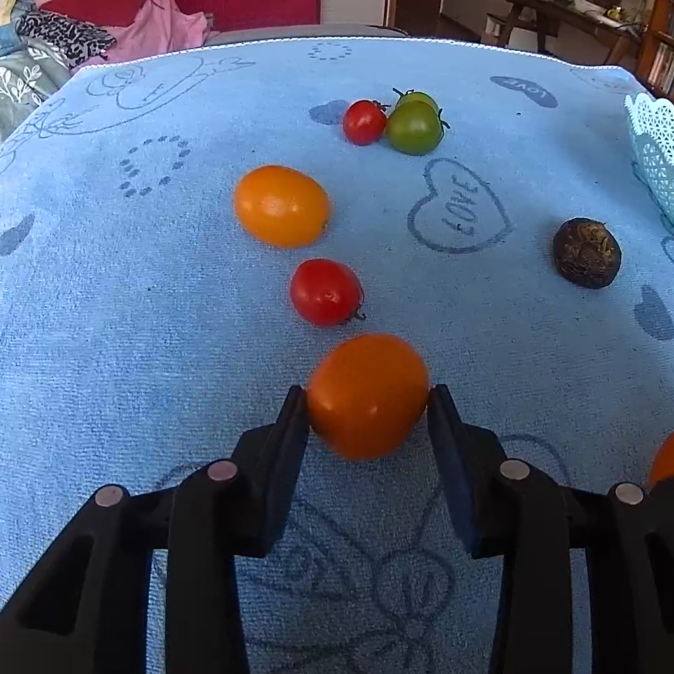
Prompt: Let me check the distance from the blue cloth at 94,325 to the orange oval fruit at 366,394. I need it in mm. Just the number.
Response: 123

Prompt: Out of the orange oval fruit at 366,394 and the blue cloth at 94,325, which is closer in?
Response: orange oval fruit

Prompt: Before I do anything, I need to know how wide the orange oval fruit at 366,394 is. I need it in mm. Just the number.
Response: 38

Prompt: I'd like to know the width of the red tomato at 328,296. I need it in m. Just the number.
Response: 0.027

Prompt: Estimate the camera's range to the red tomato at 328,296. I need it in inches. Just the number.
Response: 5.5

